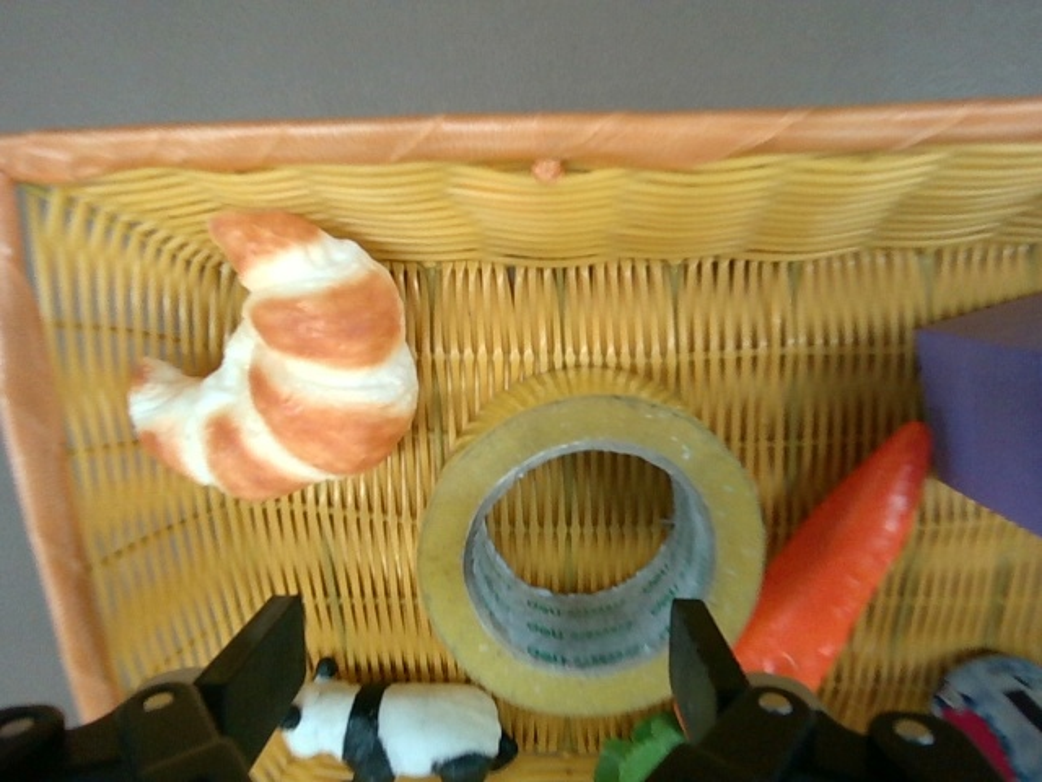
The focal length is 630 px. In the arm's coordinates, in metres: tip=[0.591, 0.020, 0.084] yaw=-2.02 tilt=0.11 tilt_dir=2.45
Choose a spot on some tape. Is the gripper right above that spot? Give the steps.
Tape: pixel (590, 564)
Going straight down, the gripper lands at: (506, 510)
Offset right in the image ≈ 0.033 m
Offset up in the image ≈ -0.025 m
Image right, in the arm's axes = (cos(yaw), sin(yaw)) = (cos(-2.02), sin(-2.02)) = (-0.434, -0.901)
Image up, in the arm's axes = (-sin(yaw), cos(yaw)) = (0.901, -0.434)
Move = offset right × image right + offset up × image up = 0.033 × (-0.434, -0.901) + (-0.025) × (0.901, -0.434) = (-0.037, -0.019) m
Target = tip + move = (0.591, 0.020) + (-0.037, -0.019) = (0.554, 0.001) m
Length of the move = √((-0.037)² + (-0.019)²) = 0.042 m
Lined up (within 0.02 m)? 0.042 ≥ 0.02, so no
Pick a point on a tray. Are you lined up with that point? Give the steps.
Tray: pixel (489, 147)
Going straight down, the gripper lands at: (506, 510)
Offset right in the image ≈ 0.003 m
Offset up in the image ≈ 0.126 m
Image right, in the arm's axes = (cos(yaw), sin(yaw)) = (cos(-2.02), sin(-2.02)) = (-0.434, -0.901)
Image up, in the arm's axes = (-sin(yaw), cos(yaw)) = (0.901, -0.434)
Move = offset right × image right + offset up × image up = 0.003 × (-0.434, -0.901) + 0.126 × (0.901, -0.434) = (0.112, -0.057) m
Target = tip + move = (0.591, 0.020) + (0.112, -0.057) = (0.703, -0.037) m
Length of the move = √(0.112² + (-0.057)²) = 0.126 m
Lined up (within 0.02 m)? 0.126 ≥ 0.02, so no
